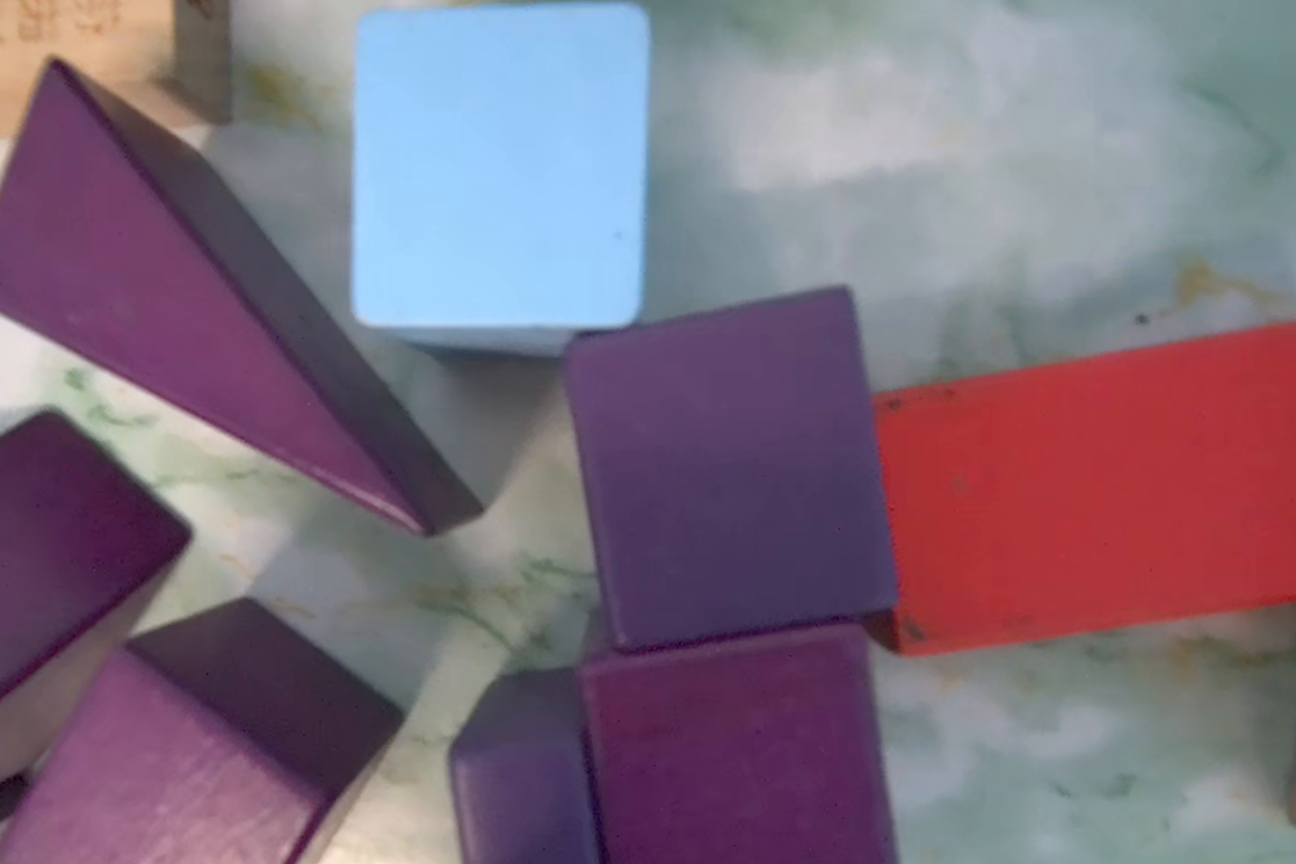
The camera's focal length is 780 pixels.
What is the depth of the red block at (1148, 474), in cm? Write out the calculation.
Actual span ≈ 3.0 cm
Edges: (1131, 352), (1169, 618)
Apparent span = √((1169 − 1131)² + (618 − 352)²) = 269 px
Distance from the camera = focal length × actual span / apparent span = 780 × 3.0 / 269 = 8.7 cm
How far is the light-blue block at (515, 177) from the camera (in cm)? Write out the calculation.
Actual span ≈ 3.0 cm
Edges: (355, 175), (647, 180)
Apparent span = √((647 − 355)² + (180 − 175)²) = 292 px
Distance from the camera = focal length × actual span / apparent span = 780 × 3.0 / 292 = 8.0 cm
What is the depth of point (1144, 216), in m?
0.10
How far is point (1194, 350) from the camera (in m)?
0.09
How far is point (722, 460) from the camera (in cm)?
8.1
